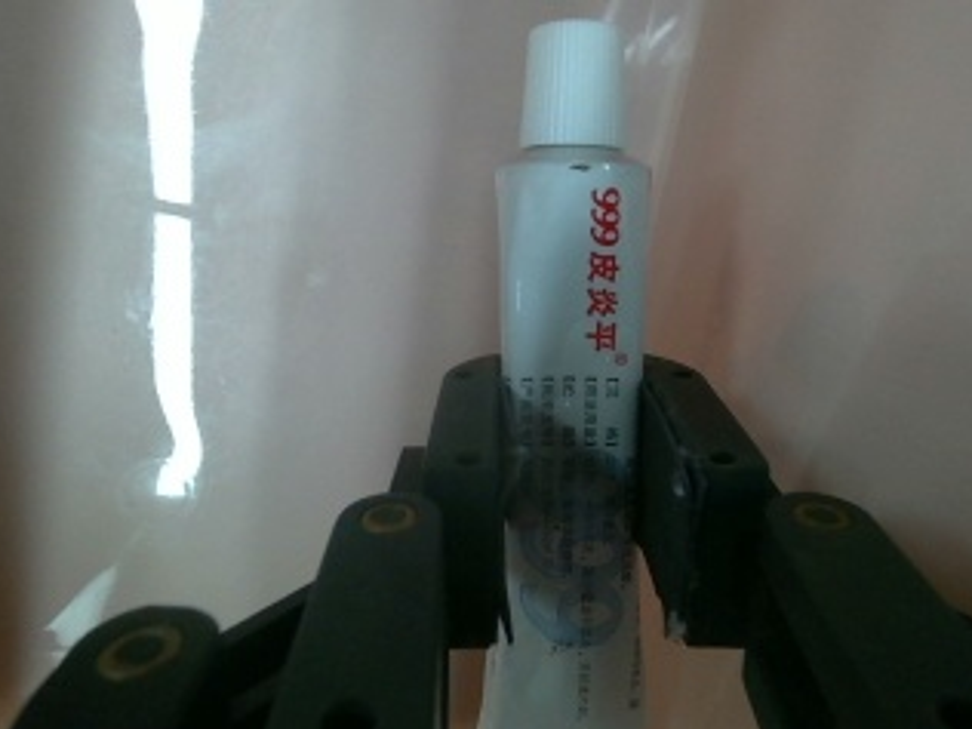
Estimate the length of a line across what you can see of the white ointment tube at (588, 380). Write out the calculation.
Physical size ≈ 1.9 cm
Edges: (504, 379), (642, 381)
Apparent size = sqrt((642 - 504)^2 + (381 - 379)^2) = 138 px
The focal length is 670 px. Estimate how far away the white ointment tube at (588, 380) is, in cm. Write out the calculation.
Depth = focal length * physical size / apparent size = 670 * 1.9 / 138 = 9.2 cm
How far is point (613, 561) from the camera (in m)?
0.093
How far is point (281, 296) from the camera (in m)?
0.142
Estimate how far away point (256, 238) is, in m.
0.138
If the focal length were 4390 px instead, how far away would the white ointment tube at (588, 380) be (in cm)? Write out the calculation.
Depth = focal length * physical size / apparent size = 4390 * 1.9 / 138 = 60.4 cm
